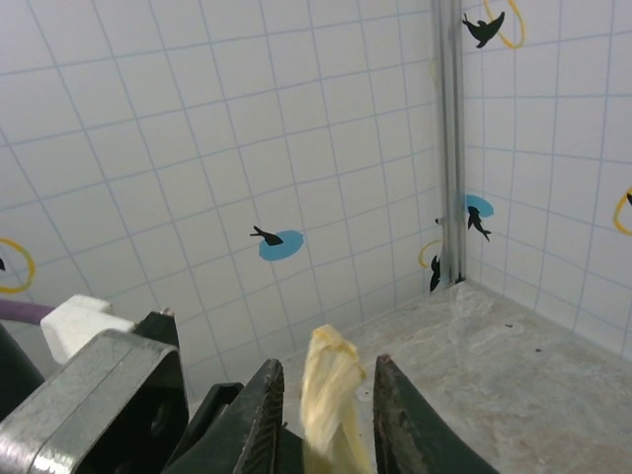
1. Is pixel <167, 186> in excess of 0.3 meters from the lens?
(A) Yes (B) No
(A) Yes
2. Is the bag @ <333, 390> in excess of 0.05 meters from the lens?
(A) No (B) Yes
(B) Yes
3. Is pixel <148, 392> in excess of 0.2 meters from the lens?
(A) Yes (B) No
(B) No
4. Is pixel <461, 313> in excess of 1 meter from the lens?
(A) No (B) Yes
(A) No
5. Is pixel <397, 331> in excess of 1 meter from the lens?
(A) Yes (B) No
(B) No
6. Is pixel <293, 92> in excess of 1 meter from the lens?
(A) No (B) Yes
(A) No
